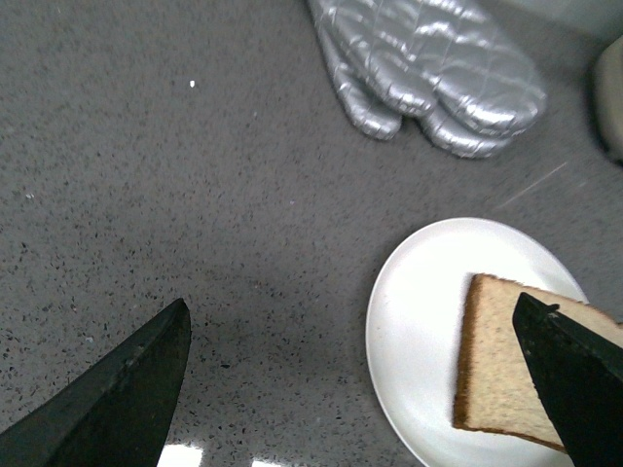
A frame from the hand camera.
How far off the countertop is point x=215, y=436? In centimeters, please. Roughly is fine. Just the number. 0
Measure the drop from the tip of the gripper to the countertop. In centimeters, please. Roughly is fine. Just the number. 16
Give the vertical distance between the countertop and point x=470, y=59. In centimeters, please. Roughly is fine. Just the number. 4
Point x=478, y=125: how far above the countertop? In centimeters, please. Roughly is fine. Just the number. 4
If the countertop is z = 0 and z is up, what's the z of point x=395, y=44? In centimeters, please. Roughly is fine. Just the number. 3
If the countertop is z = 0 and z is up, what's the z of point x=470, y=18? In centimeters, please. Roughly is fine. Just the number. 4
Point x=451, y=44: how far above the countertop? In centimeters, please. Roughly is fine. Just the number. 4
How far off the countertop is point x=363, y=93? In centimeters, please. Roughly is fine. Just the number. 2
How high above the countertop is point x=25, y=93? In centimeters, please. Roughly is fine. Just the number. 0
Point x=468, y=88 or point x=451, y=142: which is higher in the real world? point x=468, y=88
